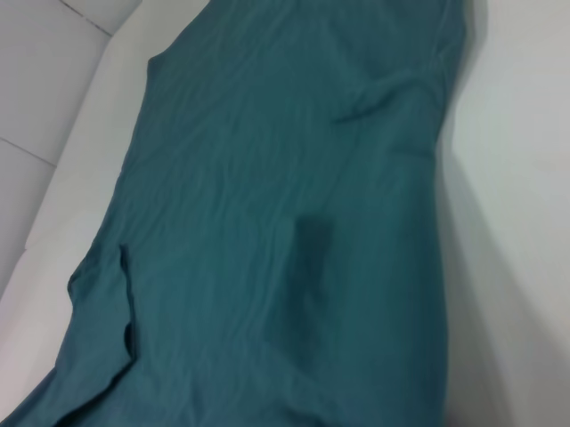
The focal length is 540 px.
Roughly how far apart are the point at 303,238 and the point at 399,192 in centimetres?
7.6

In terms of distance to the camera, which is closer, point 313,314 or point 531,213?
point 531,213

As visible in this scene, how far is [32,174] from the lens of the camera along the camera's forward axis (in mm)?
1115

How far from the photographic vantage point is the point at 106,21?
4.258 feet

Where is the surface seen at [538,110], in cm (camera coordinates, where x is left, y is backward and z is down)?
(-12.5, -27.5, -5.3)

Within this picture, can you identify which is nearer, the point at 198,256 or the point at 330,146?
the point at 330,146

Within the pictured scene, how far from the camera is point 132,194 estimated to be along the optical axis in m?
0.670

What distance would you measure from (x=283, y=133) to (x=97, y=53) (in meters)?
1.022

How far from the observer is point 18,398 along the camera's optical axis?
66.3 cm

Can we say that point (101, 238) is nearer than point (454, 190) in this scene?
No

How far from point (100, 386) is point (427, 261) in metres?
0.342

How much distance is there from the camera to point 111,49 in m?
1.268

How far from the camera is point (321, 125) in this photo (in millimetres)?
410

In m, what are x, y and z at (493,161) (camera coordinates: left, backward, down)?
(-0.104, -0.277, -0.028)

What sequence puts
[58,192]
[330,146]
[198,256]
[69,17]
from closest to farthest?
[330,146], [198,256], [58,192], [69,17]

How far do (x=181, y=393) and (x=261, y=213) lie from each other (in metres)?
0.143

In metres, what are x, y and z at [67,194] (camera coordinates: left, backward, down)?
(0.390, -0.950, -0.038)

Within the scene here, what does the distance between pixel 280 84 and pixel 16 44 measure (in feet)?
3.018

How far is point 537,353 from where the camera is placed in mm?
227

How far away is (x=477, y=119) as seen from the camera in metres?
0.298

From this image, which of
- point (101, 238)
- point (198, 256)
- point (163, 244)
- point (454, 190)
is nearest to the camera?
point (454, 190)

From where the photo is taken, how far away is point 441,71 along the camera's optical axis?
341 mm

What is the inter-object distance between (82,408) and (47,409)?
8.3cm
